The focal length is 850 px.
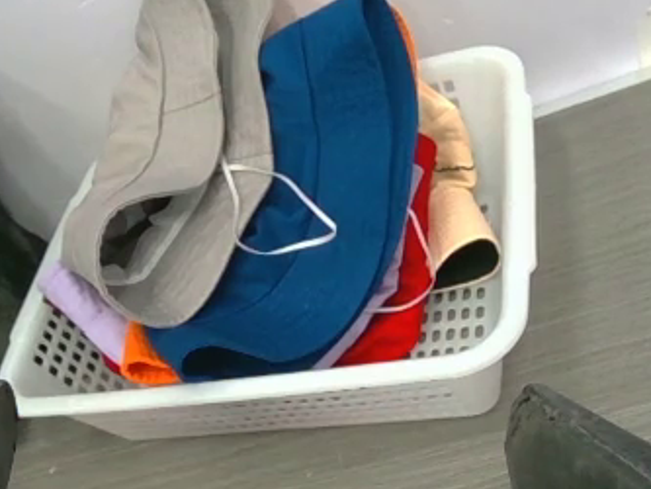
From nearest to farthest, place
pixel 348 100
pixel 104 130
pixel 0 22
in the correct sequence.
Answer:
pixel 348 100
pixel 0 22
pixel 104 130

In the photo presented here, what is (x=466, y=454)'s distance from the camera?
0.500 meters

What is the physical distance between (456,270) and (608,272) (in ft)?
0.316

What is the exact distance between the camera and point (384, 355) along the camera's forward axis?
547 mm

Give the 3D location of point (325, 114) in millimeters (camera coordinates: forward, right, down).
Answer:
(530, -1, -80)

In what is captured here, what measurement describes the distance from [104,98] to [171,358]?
283mm

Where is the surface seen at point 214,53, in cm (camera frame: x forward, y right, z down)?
(55.8, -7.4, -12.4)

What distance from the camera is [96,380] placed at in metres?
0.604

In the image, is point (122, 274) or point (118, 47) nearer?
point (122, 274)

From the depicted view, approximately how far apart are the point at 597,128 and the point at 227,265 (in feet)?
0.993

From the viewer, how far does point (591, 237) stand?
0.575 metres

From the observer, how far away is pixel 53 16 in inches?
24.69

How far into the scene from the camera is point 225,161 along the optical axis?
54.9cm

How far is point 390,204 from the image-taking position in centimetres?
53.0

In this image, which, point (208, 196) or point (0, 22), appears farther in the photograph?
point (0, 22)

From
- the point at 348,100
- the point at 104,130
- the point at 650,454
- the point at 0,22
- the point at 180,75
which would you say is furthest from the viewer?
the point at 104,130

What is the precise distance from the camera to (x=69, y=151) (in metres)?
0.709

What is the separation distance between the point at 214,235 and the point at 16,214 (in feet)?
1.007

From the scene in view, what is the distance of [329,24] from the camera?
0.520 metres

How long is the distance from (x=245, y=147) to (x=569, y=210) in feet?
0.754

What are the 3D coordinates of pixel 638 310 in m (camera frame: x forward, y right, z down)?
(0.525, 0.189, 0.041)

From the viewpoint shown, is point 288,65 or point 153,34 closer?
point 288,65

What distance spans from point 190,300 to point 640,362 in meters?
0.268
